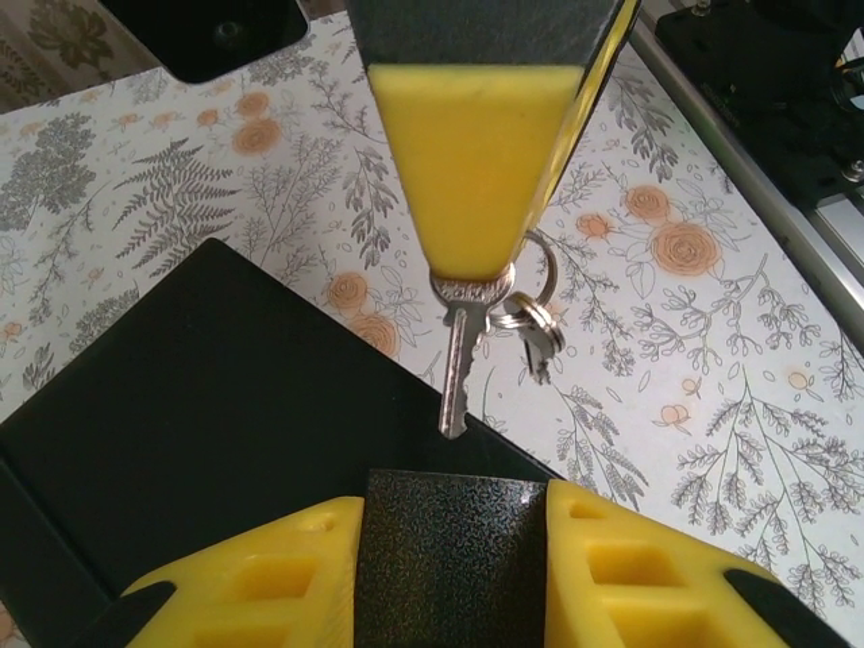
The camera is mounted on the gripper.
What vertical jog, in the gripper's frame, puts the fingertips in line with the silver key?
Up 2.3 cm
If we only count the gripper's forward direction, how far is the silver key from the fingertips?
Approximately 1.3 cm
how much left or right till im lined up with the silver key
Right 0.2 cm
how far is the hand from the black speckled padlock at the finger tips
Approximately 1.3 cm
